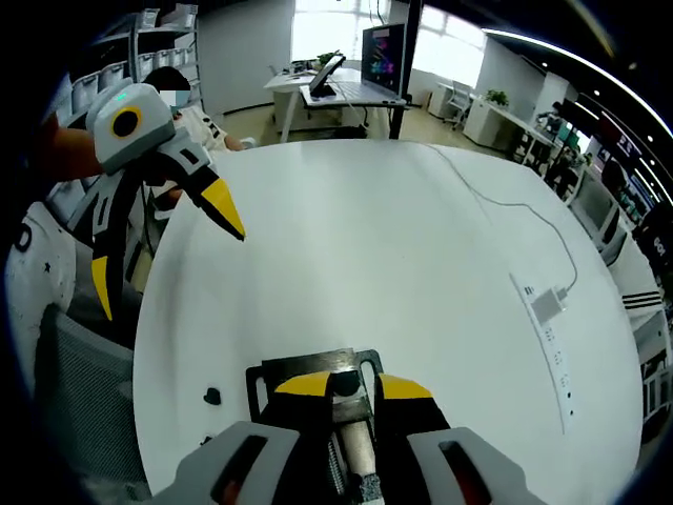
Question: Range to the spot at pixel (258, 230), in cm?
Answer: About 30.6cm

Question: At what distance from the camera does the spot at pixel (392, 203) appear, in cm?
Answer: About 36.0cm

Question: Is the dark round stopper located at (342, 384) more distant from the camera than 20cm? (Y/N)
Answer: N

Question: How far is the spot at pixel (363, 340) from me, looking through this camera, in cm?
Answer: About 22.5cm

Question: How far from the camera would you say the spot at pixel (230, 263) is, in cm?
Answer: About 26.9cm

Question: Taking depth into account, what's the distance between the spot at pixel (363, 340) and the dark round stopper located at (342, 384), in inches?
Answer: About 3.4in

